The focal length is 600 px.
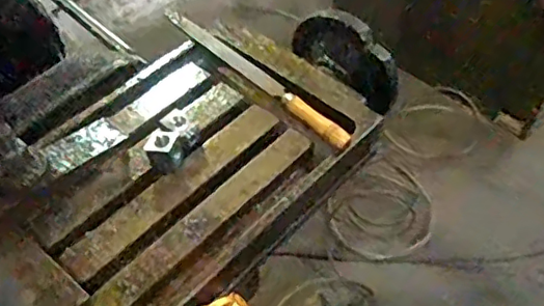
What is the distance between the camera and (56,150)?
52.3cm

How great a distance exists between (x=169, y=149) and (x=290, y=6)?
6.787 ft

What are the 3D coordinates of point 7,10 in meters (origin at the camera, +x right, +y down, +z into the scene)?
(-0.296, -0.159, 0.662)

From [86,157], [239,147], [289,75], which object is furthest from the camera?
[289,75]

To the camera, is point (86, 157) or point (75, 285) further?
point (86, 157)

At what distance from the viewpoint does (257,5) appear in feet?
7.921

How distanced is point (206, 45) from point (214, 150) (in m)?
0.151

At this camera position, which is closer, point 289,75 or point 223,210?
point 223,210

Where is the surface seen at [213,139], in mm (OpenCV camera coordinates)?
(-59, -14, 596)

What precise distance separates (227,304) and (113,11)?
1.712 metres

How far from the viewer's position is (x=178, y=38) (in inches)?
87.96

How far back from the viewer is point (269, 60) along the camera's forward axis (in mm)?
678

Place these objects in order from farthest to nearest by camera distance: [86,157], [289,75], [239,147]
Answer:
[289,75]
[239,147]
[86,157]

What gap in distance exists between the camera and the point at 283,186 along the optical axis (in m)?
0.570

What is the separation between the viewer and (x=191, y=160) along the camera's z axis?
1.912ft

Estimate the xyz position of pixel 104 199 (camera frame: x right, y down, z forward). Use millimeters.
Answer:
(-158, 44, 557)

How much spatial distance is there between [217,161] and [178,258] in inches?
4.43

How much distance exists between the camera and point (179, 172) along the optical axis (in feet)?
1.874

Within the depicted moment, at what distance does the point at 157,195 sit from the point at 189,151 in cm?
5.6

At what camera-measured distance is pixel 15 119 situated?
0.595 metres

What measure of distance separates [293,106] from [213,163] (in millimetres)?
104

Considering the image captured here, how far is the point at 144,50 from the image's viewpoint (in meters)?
2.186

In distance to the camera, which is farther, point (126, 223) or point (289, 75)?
point (289, 75)
